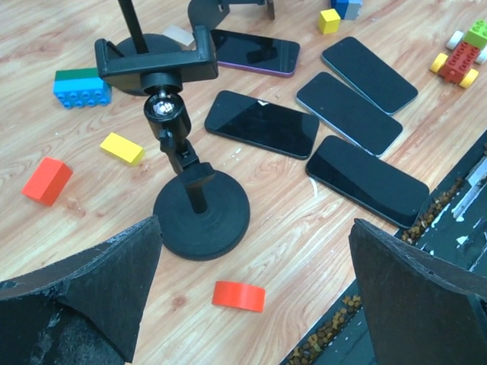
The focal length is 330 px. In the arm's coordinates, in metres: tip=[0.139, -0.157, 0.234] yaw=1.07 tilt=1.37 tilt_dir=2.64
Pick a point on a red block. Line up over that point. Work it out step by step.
Red block: pixel (47, 182)
Where the gripper would land: (253, 297)
Gap right in the image ≈ -0.238 m
Gap up in the image ≈ 0.120 m
Image right, in the arm's axes = (cos(yaw), sin(yaw)) = (cos(1.07), sin(1.07)) = (0.480, 0.877)
Image up, in the arm's axes = (-sin(yaw), cos(yaw)) = (-0.877, 0.480)
Move = gap right × image right + gap up × image up = -0.238 × (0.480, 0.877) + 0.120 × (-0.877, 0.480) = (-0.219, -0.151) m
Target = tip + move = (0.139, -0.157) + (-0.219, -0.151) = (-0.080, -0.308) m
Distance to move = √((-0.219)² + (-0.151)²) = 0.266 m
Lined up before the move (within 0.02 m)? 0.266 ≥ 0.02, so no
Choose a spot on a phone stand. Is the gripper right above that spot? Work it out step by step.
Phone stand: pixel (202, 205)
Where the gripper would land: (253, 297)
Gap right in the image ≈ -0.056 m
Gap up in the image ≈ 0.089 m
Image right, in the arm's axes = (cos(yaw), sin(yaw)) = (cos(1.07), sin(1.07)) = (0.480, 0.877)
Image up, in the arm's axes = (-sin(yaw), cos(yaw)) = (-0.877, 0.480)
Move = gap right × image right + gap up × image up = -0.056 × (0.480, 0.877) + 0.089 × (-0.877, 0.480) = (-0.105, -0.006) m
Target = tip + move = (0.139, -0.157) + (-0.105, -0.006) = (0.034, -0.163) m
Distance to move = √((-0.105)² + (-0.006)²) = 0.105 m
Lined up (within 0.02 m)? 0.105 ≥ 0.02, so no
